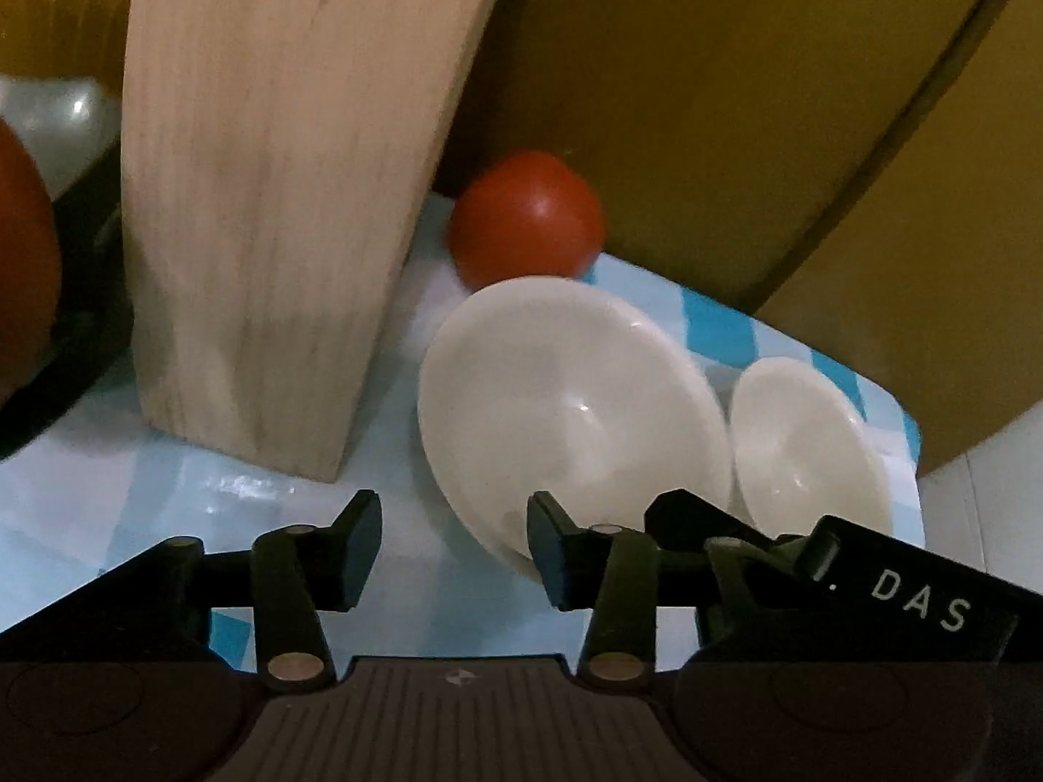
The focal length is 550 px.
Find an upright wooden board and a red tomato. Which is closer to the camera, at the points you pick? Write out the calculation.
Upright wooden board: at (287, 178), depth ≈ 10.2 cm
Red tomato: at (525, 215), depth ≈ 20.4 cm
Depths: 10.2 < 20.4
Closer to the camera: upright wooden board
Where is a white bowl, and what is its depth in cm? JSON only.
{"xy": [807, 440], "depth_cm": 23.0}
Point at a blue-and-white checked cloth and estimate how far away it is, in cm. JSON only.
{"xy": [96, 484], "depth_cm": 15.3}
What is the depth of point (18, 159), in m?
0.067
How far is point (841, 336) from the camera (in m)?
0.296
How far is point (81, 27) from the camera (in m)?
0.087
